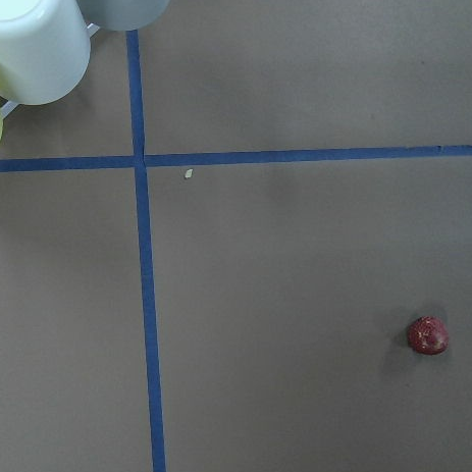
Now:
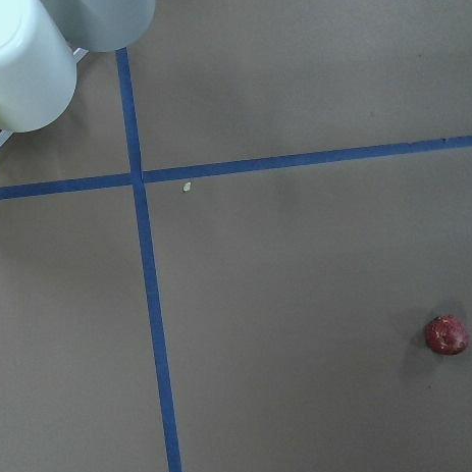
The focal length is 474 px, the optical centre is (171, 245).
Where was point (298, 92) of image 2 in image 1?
[303, 88]
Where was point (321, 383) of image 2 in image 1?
[305, 375]
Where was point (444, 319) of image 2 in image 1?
[427, 320]
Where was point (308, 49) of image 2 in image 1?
[316, 47]
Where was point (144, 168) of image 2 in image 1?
[147, 152]
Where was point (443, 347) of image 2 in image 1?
[425, 346]
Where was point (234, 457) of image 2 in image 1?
[217, 441]
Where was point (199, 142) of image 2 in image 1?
[203, 130]
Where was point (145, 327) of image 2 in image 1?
[137, 310]
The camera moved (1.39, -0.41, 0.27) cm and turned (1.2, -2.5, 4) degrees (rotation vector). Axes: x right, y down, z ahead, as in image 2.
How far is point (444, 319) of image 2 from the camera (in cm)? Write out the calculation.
Same point in image 1: (427, 320)
Lens distortion: small
Corrected for the turn = (427, 320) rotated by (-1.2, 2.5, -4) degrees = (460, 313)
Parallax in x = 460 - 444 = 16 px
Pixels from centre = 460 - 171 = 289 px
Depth = (focal length * move right - pixels from centre * move ahead) / parallax = (474 * 1.39 - 289 * 0.27) / 16 = (658.86 - 78.03) / 16 = 580.83 / 16 = 36.3 cm
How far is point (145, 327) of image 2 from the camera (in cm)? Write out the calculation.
Same point in image 1: (137, 310)
Lens distortion: small
Corrected for the turn = (137, 310) rotated by (-1.2, 2.5, -4) degrees = (163, 321)
Parallax in x = 163 - 145 = 18 px
Pixels from centre = 163 - 171 = -8 px
Depth = (focal length * move right - pixels from centre * move ahead) / parallax = (474 * 1.39 - (-8) * 0.27) / 18 = (658.86 - (-2.16)) / 18 = 661.02 / 18 = 36.7 cm
